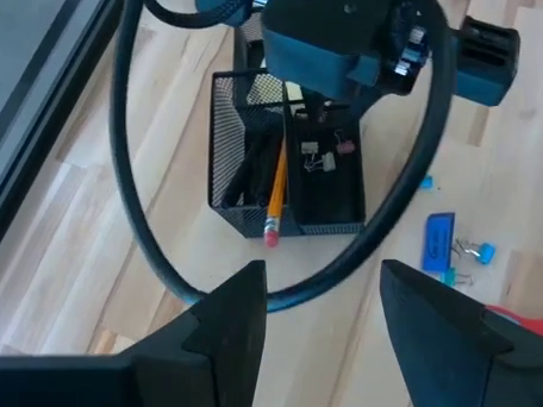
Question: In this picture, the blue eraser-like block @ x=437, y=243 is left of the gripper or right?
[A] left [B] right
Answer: B

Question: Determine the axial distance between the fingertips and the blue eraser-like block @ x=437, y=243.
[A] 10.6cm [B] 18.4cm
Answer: B

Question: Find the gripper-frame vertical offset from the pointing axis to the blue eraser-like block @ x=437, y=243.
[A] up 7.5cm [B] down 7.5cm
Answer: B

